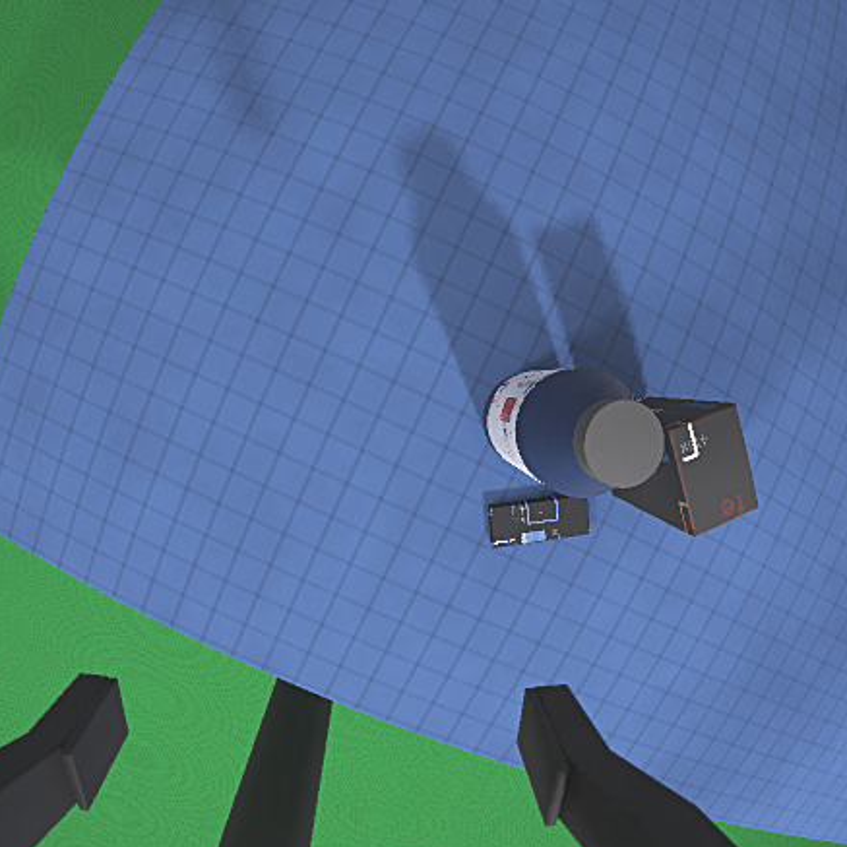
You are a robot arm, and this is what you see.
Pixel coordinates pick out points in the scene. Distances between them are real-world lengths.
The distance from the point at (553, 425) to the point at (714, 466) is 0.08 m.
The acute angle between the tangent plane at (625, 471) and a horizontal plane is 0 deg.
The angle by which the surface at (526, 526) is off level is 0 deg.
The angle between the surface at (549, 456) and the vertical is 26 deg.
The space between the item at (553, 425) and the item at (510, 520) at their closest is 0.02 m.
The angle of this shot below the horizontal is 85 deg.
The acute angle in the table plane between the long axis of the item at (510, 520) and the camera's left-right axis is 7 deg.
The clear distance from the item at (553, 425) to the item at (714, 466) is 0.01 m.
